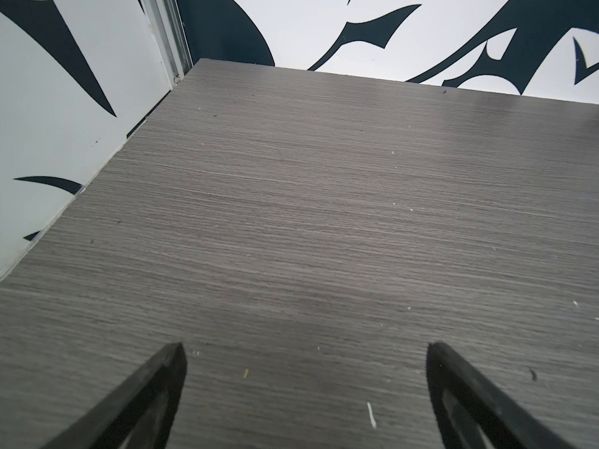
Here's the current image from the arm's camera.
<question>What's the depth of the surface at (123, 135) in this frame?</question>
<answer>approximately 0.343 metres</answer>
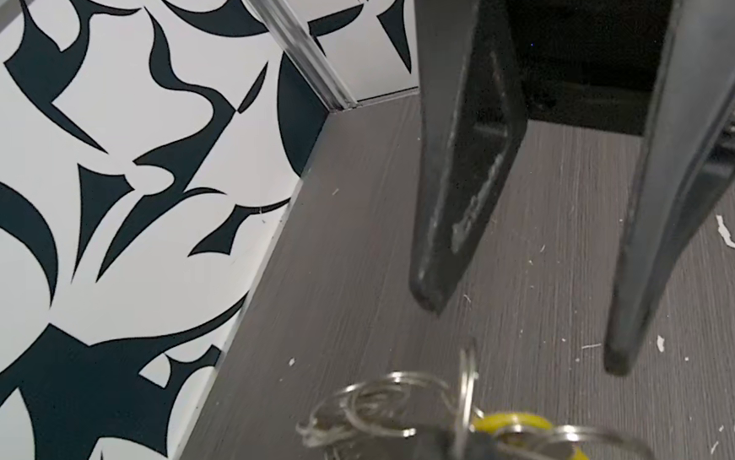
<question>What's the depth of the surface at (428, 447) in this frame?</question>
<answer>approximately 0.092 metres</answer>
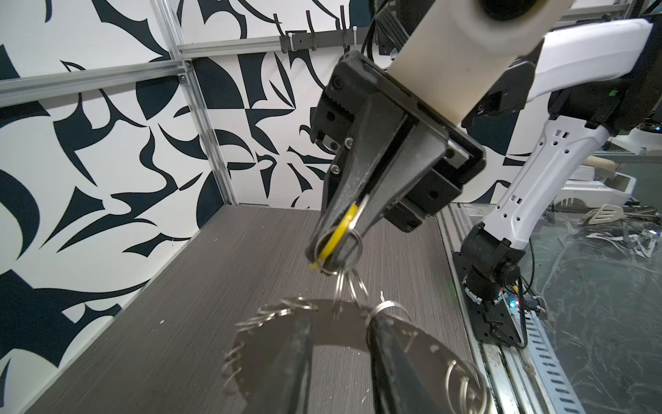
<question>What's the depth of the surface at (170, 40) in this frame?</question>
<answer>approximately 0.612 metres</answer>
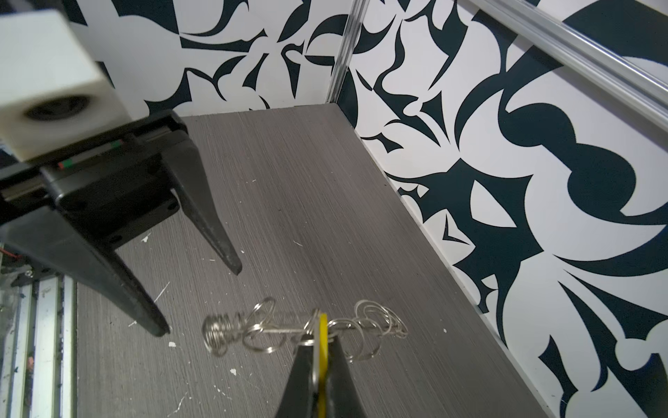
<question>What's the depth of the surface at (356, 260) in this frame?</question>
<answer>approximately 0.531 metres</answer>
